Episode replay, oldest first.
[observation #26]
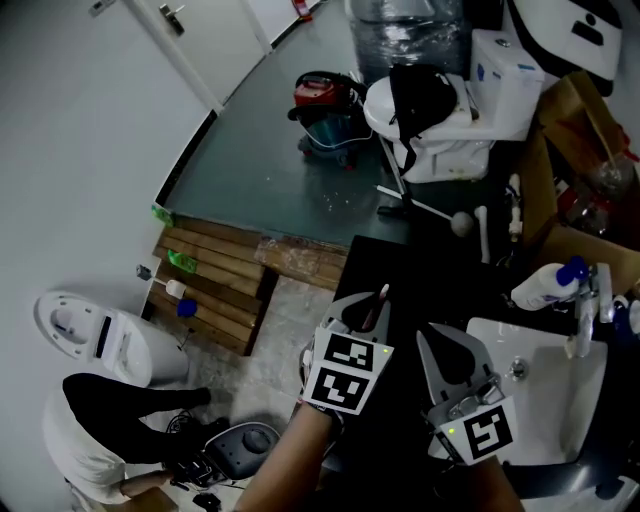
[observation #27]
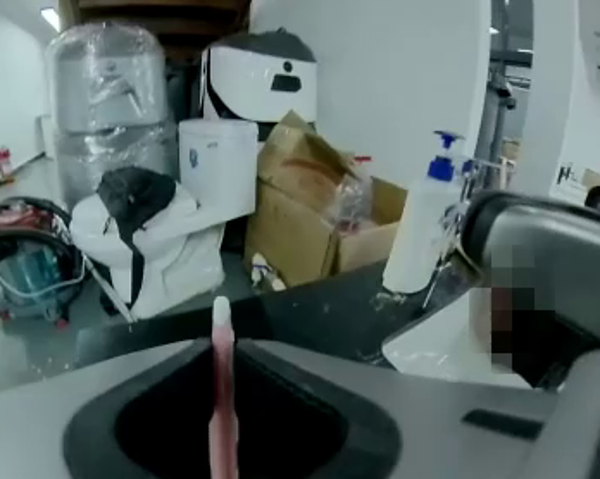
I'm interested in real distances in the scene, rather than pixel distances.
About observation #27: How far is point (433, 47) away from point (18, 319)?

1.874 m.

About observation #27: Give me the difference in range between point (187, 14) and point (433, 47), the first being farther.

0.532 m.

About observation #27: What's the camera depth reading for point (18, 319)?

0.598 m.

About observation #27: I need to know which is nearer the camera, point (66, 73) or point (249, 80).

Point (66, 73).

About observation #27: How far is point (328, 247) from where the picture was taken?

0.685 m.

